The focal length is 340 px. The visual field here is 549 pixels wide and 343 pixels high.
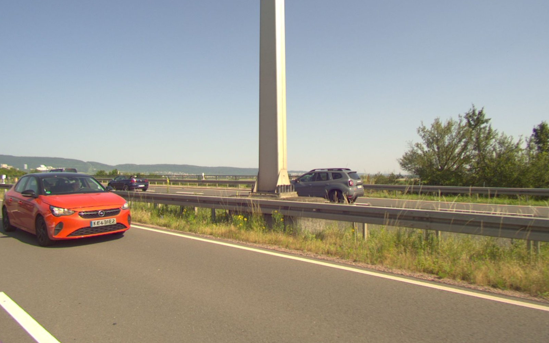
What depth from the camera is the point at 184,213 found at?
32.6 feet

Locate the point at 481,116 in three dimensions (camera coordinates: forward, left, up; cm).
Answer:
(2048, -1194, 310)

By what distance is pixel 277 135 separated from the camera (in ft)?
26.0

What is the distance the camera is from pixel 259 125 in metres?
8.19

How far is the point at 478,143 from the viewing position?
67.7 feet

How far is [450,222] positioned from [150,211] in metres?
8.09

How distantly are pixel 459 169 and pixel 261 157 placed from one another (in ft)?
59.3

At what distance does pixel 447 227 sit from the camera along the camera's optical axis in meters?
5.37

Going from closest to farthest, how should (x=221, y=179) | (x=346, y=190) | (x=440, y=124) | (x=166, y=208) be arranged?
(x=166, y=208), (x=346, y=190), (x=440, y=124), (x=221, y=179)

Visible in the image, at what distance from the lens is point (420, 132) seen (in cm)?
2381

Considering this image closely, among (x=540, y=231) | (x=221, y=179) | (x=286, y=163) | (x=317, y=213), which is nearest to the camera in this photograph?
(x=540, y=231)

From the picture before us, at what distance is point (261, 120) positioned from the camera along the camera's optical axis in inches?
323

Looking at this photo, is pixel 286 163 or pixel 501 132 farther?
pixel 501 132

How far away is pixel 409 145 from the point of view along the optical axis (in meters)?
23.5

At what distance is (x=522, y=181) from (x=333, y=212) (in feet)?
56.1

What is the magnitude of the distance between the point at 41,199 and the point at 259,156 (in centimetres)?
521

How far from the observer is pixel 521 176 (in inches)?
737

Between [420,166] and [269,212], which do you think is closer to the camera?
[269,212]

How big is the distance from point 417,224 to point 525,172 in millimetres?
17124

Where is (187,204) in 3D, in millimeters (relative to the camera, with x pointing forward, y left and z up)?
(9138, 2356, -878)

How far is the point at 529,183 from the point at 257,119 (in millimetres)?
17679

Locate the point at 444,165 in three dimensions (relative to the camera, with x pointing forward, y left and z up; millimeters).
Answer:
(23151, -11124, 378)

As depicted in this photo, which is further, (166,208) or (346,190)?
(346,190)
